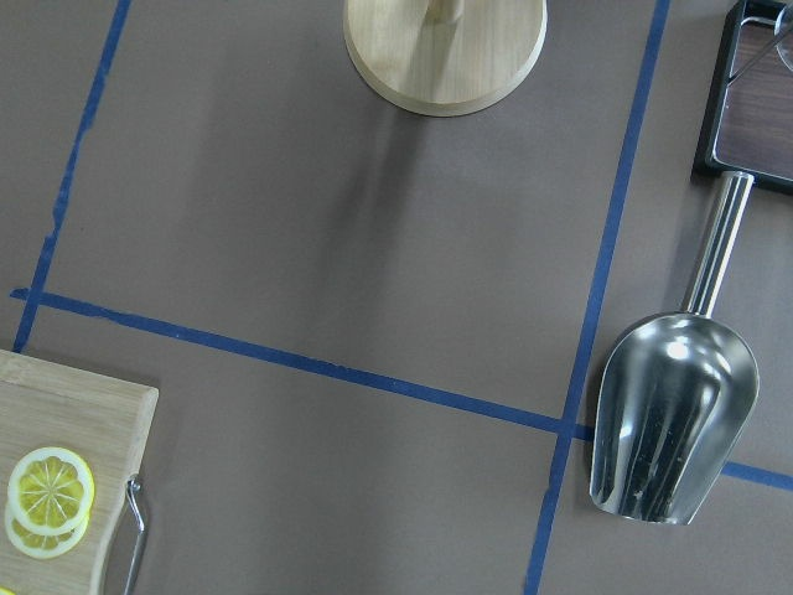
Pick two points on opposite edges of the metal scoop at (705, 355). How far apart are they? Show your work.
Actual span ~ 8.0 cm
Endpoints: (640, 323), (757, 382)
Apparent span = sqrt((757 - 640)**2 + (382 - 323)**2) = 131 px
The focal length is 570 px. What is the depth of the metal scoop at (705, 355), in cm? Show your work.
Depth = focal length * actual span / apparent span = 570 * 8.0 / 131 = 34.8 cm
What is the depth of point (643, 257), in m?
0.41
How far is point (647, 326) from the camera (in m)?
0.37
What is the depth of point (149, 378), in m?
0.42
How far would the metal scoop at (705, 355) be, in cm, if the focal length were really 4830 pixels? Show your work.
Depth = focal length * actual span / apparent span = 4830 * 8.0 / 131 = 295.0 cm
